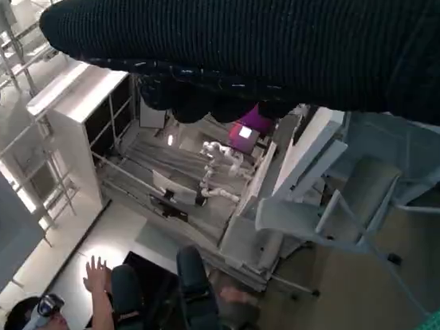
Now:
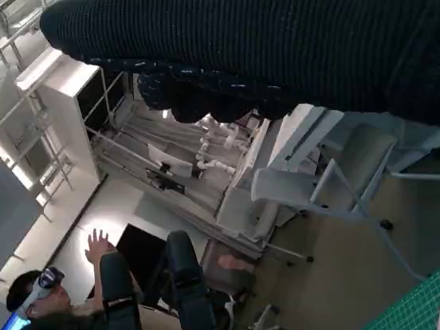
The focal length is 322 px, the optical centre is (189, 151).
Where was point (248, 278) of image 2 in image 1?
[251, 312]
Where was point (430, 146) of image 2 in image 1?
[435, 178]
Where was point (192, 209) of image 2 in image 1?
[195, 237]
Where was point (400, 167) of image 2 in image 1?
[406, 200]
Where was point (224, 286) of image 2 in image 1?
[226, 320]
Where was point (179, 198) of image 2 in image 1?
[182, 225]
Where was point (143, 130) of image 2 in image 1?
[148, 156]
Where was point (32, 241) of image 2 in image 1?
[31, 266]
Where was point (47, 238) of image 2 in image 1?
[47, 264]
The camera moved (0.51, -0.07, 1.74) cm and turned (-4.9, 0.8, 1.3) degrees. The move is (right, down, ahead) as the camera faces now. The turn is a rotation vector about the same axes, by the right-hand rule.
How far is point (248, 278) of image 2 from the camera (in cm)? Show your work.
Match in image 1: (251, 312)
Lens distortion: small
With the camera's turn undone = (251, 312) rotated by (4.9, -0.8, -1.3) degrees = (247, 277)
Parallax in x = 247 - 248 = -1 px, too small to triangulate
Depth by eye ~ 421.6 cm
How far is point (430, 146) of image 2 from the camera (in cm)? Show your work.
Match in image 1: (435, 178)
Lens distortion: small
With the camera's turn undone = (435, 178) rotated by (4.9, -0.8, -1.3) degrees = (428, 145)
Parallax in x = 428 - 430 = -2 px, too small to triangulate
Depth by eye ~ 170.4 cm
